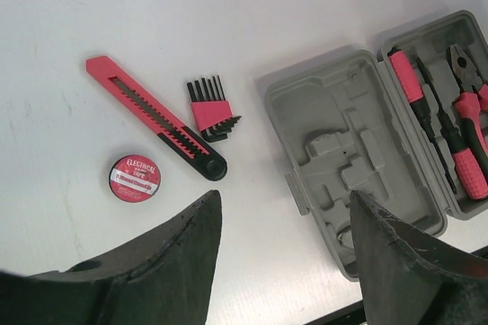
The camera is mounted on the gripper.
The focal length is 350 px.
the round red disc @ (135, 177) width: 4.3 centimeters
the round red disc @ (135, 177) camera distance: 30.8 centimeters
